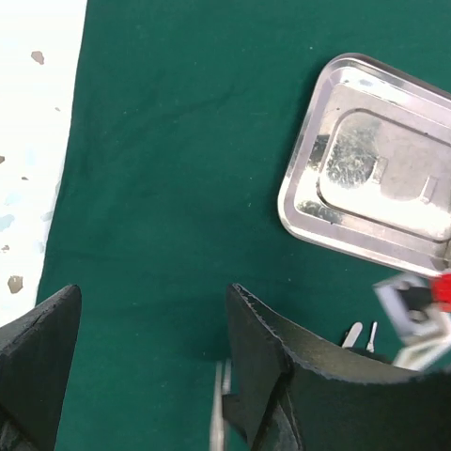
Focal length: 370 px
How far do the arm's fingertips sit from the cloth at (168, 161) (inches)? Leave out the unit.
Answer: 7.0
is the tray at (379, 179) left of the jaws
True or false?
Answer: False.
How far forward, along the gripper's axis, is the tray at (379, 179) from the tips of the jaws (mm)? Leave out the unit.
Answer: 179
